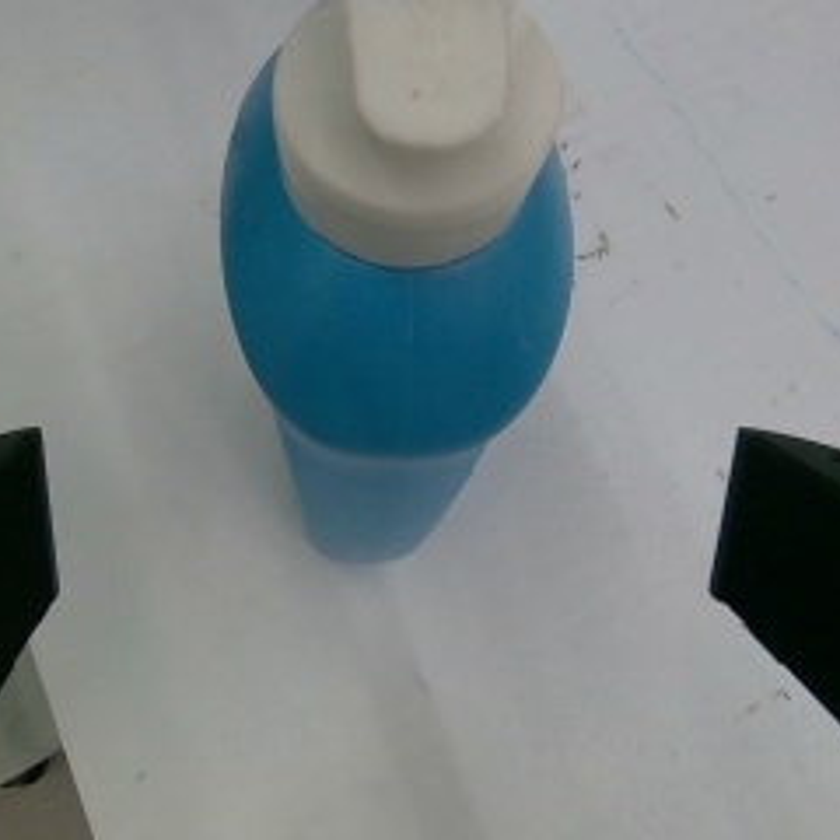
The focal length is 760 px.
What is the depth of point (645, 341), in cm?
27.6
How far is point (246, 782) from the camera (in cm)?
23.9
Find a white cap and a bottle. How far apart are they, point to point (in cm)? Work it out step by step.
White cap: at (414, 78), depth ≈ 7.4 cm
Bottle: at (393, 183), depth ≈ 7.9 cm
Difference in the image plane ≈ 0.9 cm
Depth difference = 7.9 - 7.4 = 0.5 cm
Total distance = sqrt(difference in the image plane^2 + depth difference^2) = sqrt(0.9^2 + 0.5^2) = 1.0 cm
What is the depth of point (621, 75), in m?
0.306
